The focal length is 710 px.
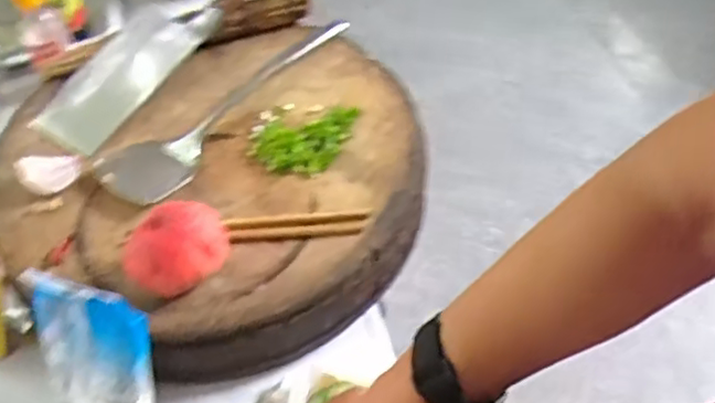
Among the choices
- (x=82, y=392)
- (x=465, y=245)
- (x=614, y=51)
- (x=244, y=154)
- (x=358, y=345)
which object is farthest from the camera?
(x=614, y=51)

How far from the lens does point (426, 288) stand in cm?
172.5

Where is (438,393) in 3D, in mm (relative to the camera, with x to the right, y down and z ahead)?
(48, 113, 417)

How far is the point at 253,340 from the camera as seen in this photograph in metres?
0.652

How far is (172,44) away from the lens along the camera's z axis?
87.8 centimetres

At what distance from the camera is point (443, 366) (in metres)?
0.416

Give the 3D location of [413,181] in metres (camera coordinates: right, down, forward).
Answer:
(0.058, -0.021, 0.749)

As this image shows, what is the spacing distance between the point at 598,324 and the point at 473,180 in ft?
5.149

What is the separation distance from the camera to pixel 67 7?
1.070m

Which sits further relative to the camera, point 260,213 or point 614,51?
point 614,51

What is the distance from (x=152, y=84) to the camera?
877mm

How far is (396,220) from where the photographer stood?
715 mm

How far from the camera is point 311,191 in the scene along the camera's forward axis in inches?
28.69

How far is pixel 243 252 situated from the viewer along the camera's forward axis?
2.249 feet

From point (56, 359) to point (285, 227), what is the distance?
243mm

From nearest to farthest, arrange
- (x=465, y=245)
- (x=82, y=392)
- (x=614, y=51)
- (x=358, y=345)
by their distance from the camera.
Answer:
(x=82, y=392)
(x=358, y=345)
(x=465, y=245)
(x=614, y=51)

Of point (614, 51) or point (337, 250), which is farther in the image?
point (614, 51)

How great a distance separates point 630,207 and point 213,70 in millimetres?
650

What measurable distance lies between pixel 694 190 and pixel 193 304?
44.8 centimetres

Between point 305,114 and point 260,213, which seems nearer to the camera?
point 260,213

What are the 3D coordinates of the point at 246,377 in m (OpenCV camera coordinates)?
(-0.109, 0.172, 0.692)

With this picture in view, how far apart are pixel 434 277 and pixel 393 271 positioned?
100.2 cm

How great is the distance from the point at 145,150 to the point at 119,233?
0.117m
